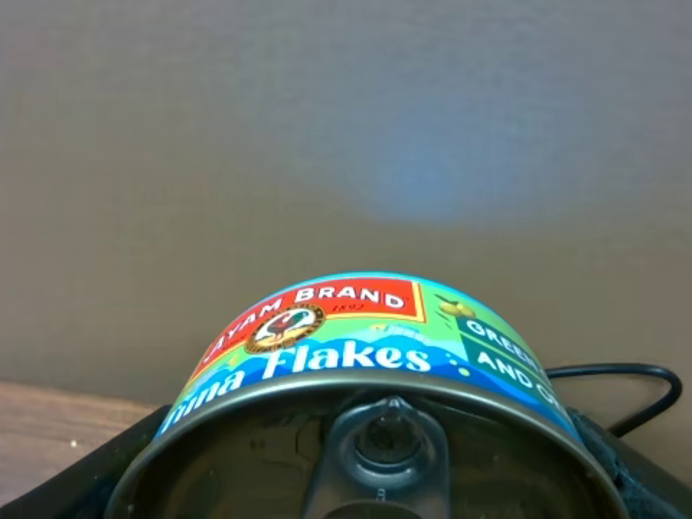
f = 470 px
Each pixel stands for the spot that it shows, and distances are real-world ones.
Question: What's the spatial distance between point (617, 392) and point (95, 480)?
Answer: 22.6 cm.

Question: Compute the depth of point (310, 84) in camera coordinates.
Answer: 18.3 cm.

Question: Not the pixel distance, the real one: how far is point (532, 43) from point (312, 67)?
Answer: 8.1 cm.

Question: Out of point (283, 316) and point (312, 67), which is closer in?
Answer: Point (283, 316).

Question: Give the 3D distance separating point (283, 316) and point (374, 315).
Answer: 1.6 cm.

